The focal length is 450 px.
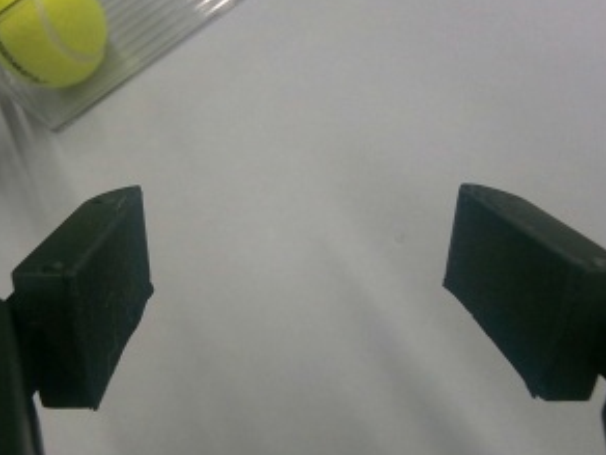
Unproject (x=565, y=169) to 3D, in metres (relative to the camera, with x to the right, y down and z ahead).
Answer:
(0.106, -0.024, 0.192)

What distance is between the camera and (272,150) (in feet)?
0.740

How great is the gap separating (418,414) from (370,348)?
0.093 ft

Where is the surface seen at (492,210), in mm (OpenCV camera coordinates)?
(37, -3, 91)

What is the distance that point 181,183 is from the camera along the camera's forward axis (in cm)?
22.9

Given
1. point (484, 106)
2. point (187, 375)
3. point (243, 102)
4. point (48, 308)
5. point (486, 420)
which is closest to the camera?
point (48, 308)

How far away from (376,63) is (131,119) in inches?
5.53

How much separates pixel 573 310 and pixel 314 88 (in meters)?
0.185

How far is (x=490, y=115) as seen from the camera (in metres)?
0.209

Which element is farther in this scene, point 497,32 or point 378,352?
point 497,32

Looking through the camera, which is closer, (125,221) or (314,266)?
(125,221)

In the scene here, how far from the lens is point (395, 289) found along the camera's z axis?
0.187 m

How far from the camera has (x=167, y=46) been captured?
0.883 feet

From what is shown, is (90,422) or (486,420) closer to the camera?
(486,420)

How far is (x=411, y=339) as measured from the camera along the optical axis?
17.8 centimetres

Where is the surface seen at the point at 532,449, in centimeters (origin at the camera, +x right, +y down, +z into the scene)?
(7.6, 7.4, 15.7)

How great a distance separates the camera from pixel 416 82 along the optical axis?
0.224m

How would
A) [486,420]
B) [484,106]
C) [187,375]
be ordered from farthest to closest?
[484,106]
[187,375]
[486,420]

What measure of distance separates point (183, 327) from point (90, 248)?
5.25 inches

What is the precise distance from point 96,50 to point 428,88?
0.607ft

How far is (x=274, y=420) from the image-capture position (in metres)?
0.176

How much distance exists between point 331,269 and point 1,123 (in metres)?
0.242

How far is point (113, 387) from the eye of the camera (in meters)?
0.194
